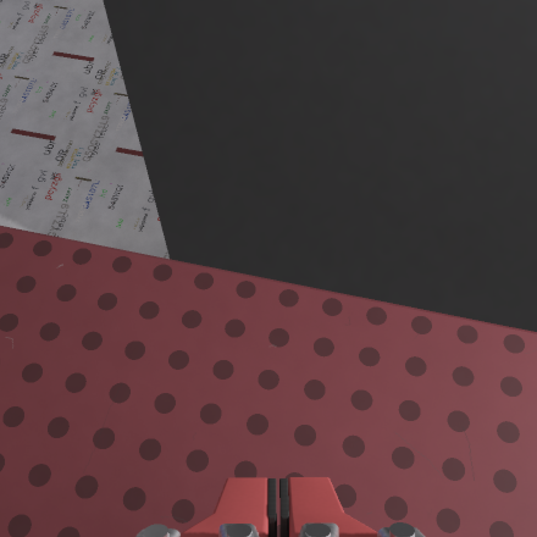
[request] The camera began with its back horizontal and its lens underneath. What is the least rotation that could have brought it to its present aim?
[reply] 30°
